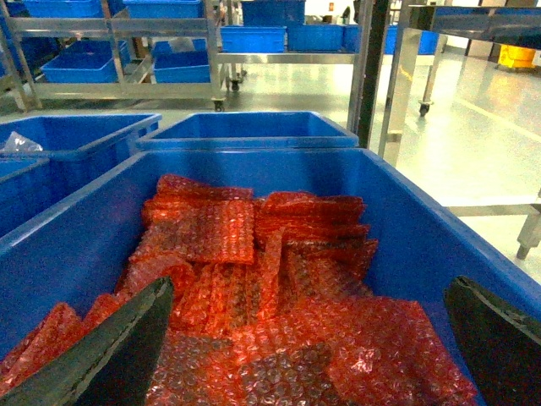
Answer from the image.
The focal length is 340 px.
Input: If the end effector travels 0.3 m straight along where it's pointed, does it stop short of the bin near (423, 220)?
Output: No
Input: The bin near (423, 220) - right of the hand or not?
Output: Yes
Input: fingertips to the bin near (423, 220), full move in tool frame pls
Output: 0.121 m right; 0.091 m down; 0.186 m forward
